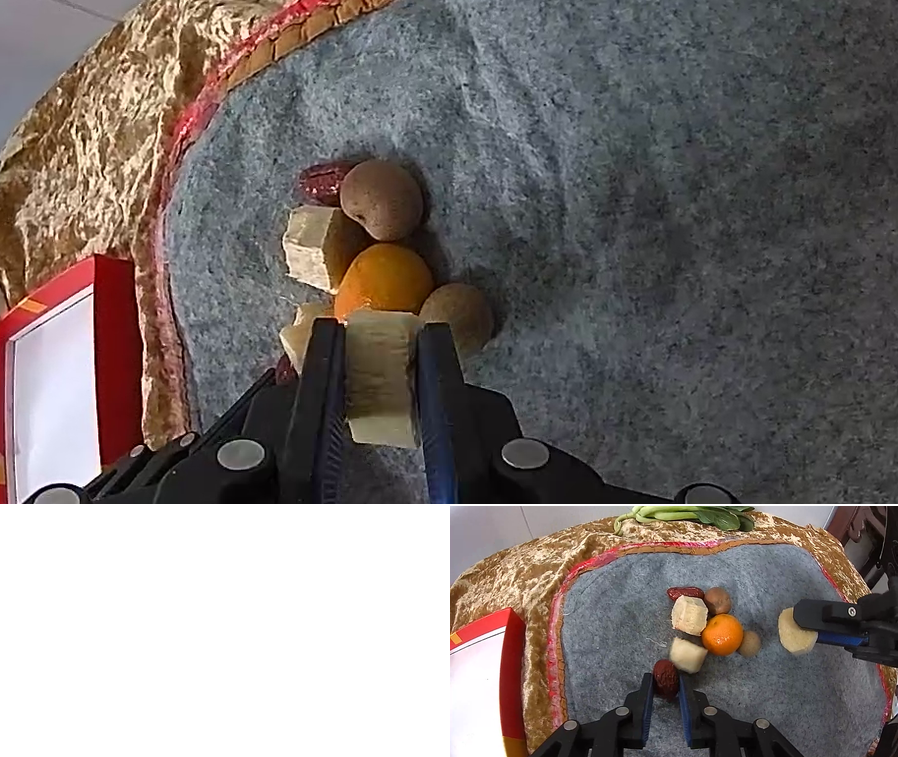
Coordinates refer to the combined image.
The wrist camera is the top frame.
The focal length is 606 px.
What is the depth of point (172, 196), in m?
0.279
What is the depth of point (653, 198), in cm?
14.0
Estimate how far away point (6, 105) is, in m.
0.501
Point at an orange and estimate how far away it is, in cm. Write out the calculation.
Location: (385, 279)
Edge pixels: (341, 281), (432, 275)
Apparent span = sqrt((432 - 341)**2 + (281 - 275)**2) = 91 px
True span ~ 2.7 cm
Distance from the camera = focal length * true span / apparent span = 606 * 2.7 / 91 = 18.0 cm
